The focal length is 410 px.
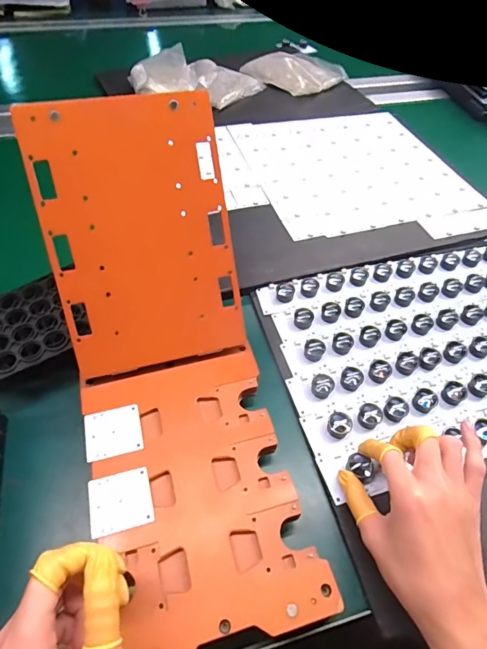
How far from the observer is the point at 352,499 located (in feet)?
1.138

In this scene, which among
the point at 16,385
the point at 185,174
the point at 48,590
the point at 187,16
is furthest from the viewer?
the point at 187,16

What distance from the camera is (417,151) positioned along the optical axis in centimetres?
71.0

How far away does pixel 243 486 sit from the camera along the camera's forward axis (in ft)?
1.130

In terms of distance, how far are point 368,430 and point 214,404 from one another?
15.3cm

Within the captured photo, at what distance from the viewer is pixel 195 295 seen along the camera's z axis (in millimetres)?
393

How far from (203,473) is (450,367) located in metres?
0.294

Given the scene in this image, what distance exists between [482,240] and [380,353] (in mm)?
263

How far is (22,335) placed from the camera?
406mm

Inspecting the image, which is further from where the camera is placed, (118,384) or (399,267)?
(399,267)

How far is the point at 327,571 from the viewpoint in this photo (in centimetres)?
30.7

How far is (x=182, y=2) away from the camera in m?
1.140

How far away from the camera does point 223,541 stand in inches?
12.55

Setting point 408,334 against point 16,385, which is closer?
point 16,385

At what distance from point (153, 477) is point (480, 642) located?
0.253 metres

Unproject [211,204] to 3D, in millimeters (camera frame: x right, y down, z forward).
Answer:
(-29, -111, 379)

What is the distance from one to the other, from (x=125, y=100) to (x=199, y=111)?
0.202 feet

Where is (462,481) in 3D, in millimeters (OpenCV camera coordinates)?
(167, 120, 315)

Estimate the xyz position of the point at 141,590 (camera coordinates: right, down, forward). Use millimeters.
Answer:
(-73, 192, 297)

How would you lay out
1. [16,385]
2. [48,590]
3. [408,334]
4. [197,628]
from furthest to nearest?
[408,334]
[16,385]
[197,628]
[48,590]

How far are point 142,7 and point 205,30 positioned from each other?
0.174 m

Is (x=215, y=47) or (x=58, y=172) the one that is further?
(x=215, y=47)

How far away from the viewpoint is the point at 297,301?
1.642 feet
